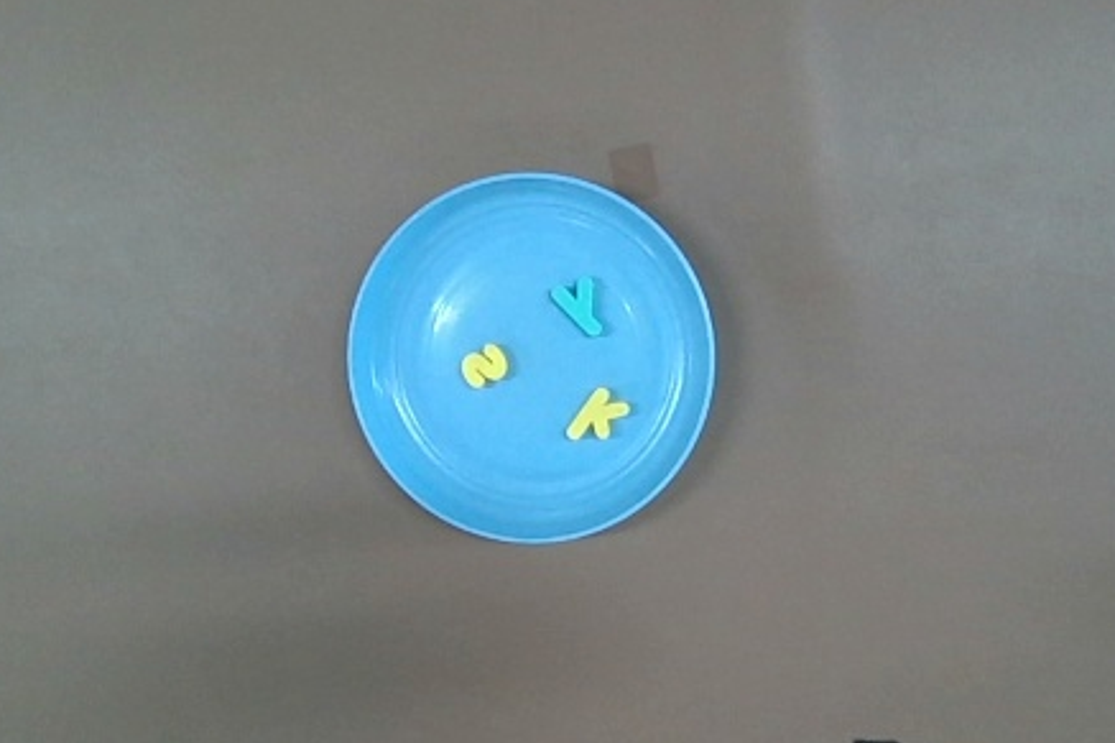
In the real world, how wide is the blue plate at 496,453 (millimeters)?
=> My estimate is 197 mm.
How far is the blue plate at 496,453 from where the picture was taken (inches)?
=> I'd estimate 21.7 in.
